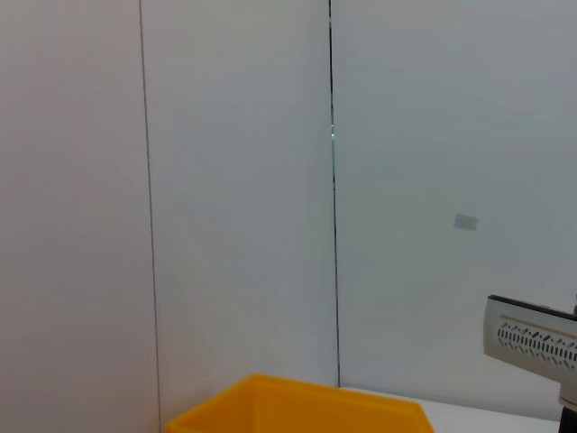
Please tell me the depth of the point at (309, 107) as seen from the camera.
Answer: approximately 80.1 cm
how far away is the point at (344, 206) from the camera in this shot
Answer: approximately 86.2 cm
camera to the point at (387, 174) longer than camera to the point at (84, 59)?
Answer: yes
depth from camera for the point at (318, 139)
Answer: approximately 82.6 cm
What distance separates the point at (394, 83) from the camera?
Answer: approximately 81.7 cm
